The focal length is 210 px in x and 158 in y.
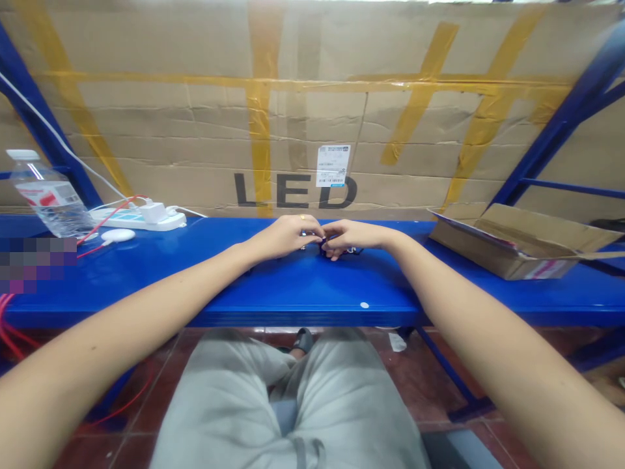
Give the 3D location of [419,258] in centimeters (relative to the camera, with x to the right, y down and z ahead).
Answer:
(14.3, 4.4, 29.7)

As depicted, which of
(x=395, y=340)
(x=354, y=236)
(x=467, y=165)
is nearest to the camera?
(x=354, y=236)

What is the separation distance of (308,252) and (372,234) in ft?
0.454

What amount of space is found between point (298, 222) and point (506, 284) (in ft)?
1.309

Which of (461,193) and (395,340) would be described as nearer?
(461,193)

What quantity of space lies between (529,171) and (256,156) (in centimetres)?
69.4

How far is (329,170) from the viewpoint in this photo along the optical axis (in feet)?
1.748

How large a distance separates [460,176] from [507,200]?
0.171 meters

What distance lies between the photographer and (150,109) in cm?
39.7

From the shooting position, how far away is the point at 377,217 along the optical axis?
0.647m

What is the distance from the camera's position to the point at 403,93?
445 millimetres

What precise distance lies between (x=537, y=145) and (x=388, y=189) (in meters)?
0.348

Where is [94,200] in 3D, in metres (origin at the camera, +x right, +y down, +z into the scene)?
(-0.583, -0.122, 0.491)

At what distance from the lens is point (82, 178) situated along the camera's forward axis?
0.459m

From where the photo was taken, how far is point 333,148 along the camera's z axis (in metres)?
0.496

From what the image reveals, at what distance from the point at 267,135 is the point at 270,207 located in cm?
23.4

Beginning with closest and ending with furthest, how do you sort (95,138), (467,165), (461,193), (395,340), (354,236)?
(354,236) < (95,138) < (467,165) < (461,193) < (395,340)

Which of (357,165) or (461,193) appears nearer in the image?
(357,165)

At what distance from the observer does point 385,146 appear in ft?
1.665

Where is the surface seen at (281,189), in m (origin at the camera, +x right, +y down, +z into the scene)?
(-0.087, -0.164, 0.554)

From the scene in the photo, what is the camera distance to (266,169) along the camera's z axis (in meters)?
0.514

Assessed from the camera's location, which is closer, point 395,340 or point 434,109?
point 434,109

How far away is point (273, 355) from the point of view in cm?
66.1
